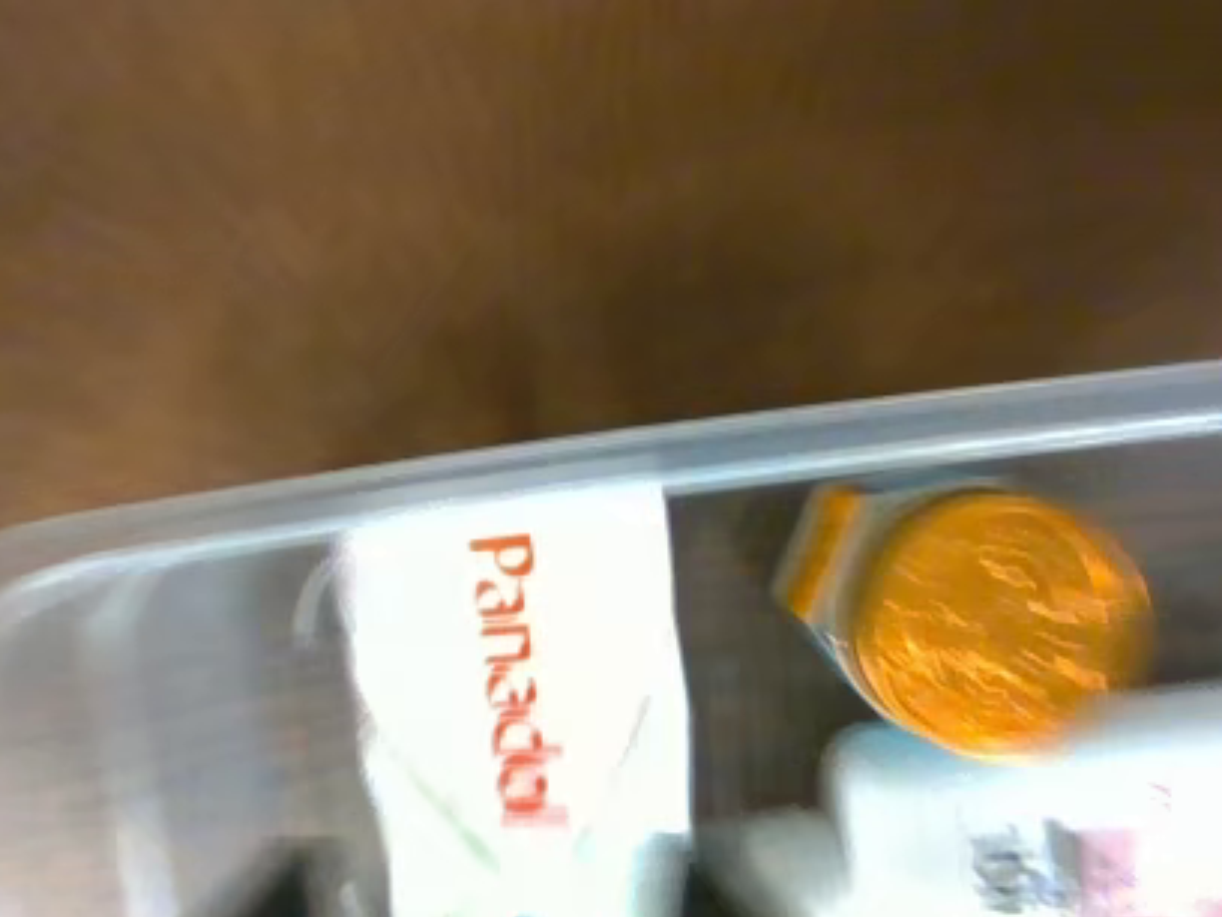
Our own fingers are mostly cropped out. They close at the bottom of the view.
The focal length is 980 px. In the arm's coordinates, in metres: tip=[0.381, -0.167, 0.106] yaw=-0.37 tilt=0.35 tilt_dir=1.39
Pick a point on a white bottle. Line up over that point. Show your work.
White bottle: pixel (1181, 879)
Going straight down, the gripper lands at: (525, 711)
Gap right in the image: about 0.116 m
Gap up in the image: about -0.033 m
Image right, in the arm's axes = (cos(yaw), sin(yaw)) = (cos(-0.37), sin(-0.37)) = (0.932, -0.362)
Image up, in the arm's axes = (-sin(yaw), cos(yaw)) = (0.362, 0.932)
Move = gap right * image right + gap up * image up = 0.116 * (0.932, -0.362) + (-0.033) * (0.362, 0.932) = (0.096, -0.073) m
Target = tip + move = (0.381, -0.167) + (0.096, -0.073) = (0.477, -0.240) m
Length of the move = sqrt(0.096^2 + (-0.073)^2) = 0.121 m
Already lined up (within 0.02 m)? 0.121 >= 0.02, so no
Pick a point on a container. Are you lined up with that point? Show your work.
Container: pixel (124, 708)
Going straight down, the gripper lands at: (525, 711)
Gap right in the image: about -0.091 m
Gap up in the image: about -0.018 m
Image right, in the arm's axes = (cos(yaw), sin(yaw)) = (cos(-0.37), sin(-0.37)) = (0.932, -0.362)
Image up, in the arm's axes = (-sin(yaw), cos(yaw)) = (0.362, 0.932)
Move = gap right * image right + gap up * image up = -0.091 * (0.932, -0.362) + (-0.018) * (0.362, 0.932) = (-0.091, 0.016) m
Target = tip + move = (0.381, -0.167) + (-0.091, 0.016) = (0.290, -0.151) m
Length of the move = sqrt((-0.091)^2 + 0.016^2) = 0.092 m
Lined up (within 0.02 m)? 0.092 >= 0.02, so no
